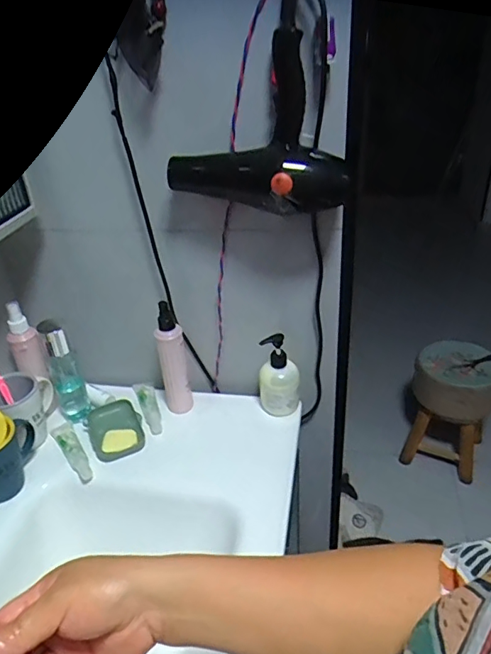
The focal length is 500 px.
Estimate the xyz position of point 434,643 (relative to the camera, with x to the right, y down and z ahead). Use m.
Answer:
(0.107, 0.178, 0.282)

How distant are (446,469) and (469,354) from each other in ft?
1.629

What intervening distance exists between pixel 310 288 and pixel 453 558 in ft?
1.721

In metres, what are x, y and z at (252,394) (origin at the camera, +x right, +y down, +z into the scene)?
(0.012, 0.124, 0.922)

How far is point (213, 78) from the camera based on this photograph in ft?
2.148

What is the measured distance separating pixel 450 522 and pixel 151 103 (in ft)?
6.564

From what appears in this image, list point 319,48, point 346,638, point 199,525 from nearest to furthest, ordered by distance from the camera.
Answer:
1. point 346,638
2. point 319,48
3. point 199,525

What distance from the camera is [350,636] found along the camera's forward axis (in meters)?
0.333

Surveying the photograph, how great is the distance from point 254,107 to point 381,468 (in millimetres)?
1760

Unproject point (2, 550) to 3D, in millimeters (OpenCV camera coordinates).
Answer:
(-347, 319, 714)

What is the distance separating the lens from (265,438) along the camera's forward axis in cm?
83.6

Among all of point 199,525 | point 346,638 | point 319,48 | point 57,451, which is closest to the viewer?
point 346,638

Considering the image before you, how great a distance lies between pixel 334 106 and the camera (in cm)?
67.4

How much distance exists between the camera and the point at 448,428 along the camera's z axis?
193.1cm

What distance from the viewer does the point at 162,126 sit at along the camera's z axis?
27.61 inches

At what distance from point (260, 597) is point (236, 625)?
2.3 cm

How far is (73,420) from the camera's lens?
2.940ft

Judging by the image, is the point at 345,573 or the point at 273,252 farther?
the point at 273,252

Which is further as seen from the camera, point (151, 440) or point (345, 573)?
point (151, 440)

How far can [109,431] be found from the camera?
2.753 feet

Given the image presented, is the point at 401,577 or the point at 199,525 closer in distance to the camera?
the point at 401,577

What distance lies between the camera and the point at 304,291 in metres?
0.827

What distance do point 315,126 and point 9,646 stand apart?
25.04 inches
